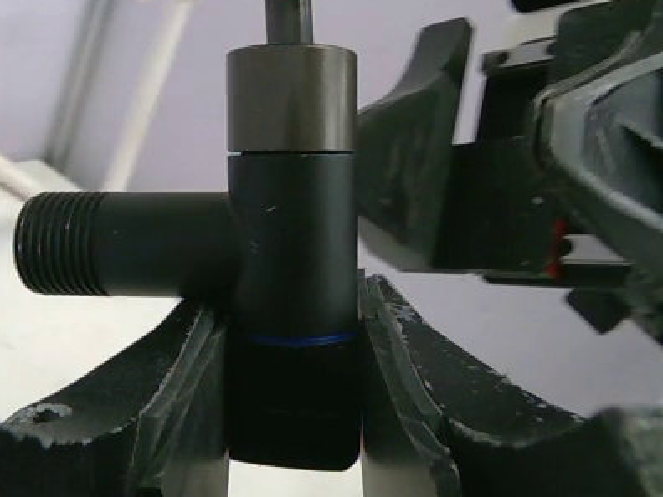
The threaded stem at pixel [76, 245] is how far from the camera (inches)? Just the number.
4.8
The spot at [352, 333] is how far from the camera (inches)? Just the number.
4.6
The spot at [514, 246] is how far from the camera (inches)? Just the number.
8.8
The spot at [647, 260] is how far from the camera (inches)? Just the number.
6.5
